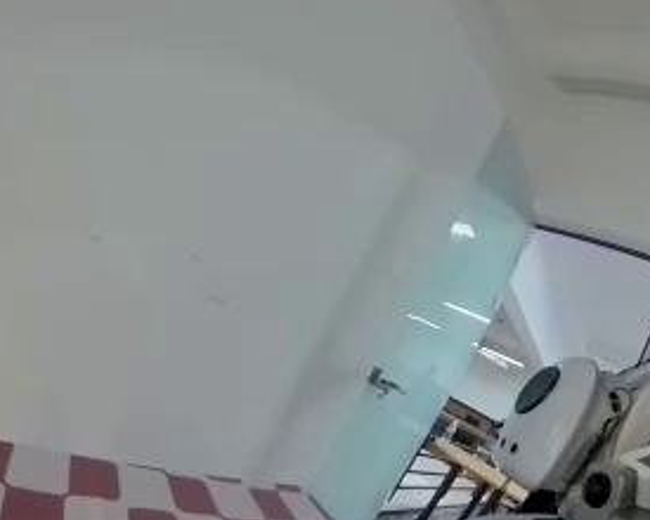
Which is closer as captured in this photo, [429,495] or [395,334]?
[395,334]

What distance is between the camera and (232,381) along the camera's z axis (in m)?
1.137

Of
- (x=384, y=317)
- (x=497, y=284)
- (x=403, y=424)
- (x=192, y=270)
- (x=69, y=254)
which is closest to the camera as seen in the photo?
(x=69, y=254)

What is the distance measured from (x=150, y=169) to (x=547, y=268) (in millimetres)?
2499

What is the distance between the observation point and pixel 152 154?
90.5cm

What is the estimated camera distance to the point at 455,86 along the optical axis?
1.563 m

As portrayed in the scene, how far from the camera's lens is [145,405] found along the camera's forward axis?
95.3cm

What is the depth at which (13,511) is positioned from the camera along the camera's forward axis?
21.5 cm

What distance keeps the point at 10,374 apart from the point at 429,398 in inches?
74.01

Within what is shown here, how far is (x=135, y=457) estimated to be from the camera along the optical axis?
93.2 cm

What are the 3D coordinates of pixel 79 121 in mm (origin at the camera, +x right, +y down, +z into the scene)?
(-557, -363, 780)

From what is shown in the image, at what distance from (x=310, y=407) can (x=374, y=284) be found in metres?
0.569

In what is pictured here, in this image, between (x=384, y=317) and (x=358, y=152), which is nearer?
(x=358, y=152)

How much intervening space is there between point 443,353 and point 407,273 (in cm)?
57.6

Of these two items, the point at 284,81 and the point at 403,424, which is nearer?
the point at 284,81

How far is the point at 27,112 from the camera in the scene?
0.701 metres

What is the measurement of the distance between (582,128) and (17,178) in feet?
9.492

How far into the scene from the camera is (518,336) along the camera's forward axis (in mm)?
3050

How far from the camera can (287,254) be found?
120.6 centimetres

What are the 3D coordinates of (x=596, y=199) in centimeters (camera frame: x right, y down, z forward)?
(162.8, -47.8, 200.7)

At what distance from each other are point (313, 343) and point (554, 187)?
1941 mm

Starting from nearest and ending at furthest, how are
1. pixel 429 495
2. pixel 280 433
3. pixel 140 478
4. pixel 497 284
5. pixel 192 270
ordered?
pixel 140 478 < pixel 192 270 < pixel 280 433 < pixel 497 284 < pixel 429 495

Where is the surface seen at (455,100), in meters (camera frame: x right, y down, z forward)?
(0.547, -0.714, 1.576)
